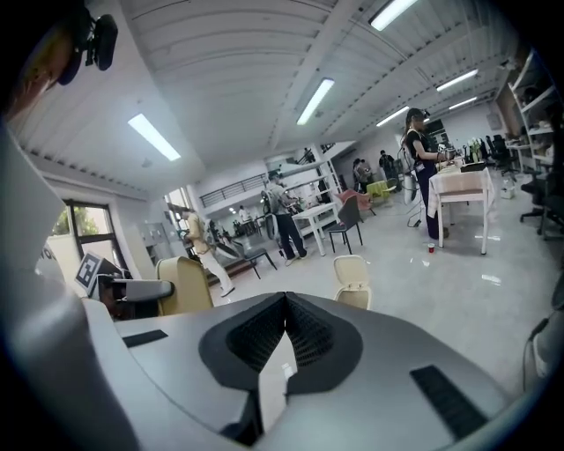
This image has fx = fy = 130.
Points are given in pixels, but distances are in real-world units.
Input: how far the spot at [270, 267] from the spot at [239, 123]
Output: 286.7 cm
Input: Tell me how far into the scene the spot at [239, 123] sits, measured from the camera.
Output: 212.8 cm
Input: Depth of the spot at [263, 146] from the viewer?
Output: 336.9 cm
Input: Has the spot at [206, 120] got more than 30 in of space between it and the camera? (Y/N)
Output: Y
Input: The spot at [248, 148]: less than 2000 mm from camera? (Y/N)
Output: N
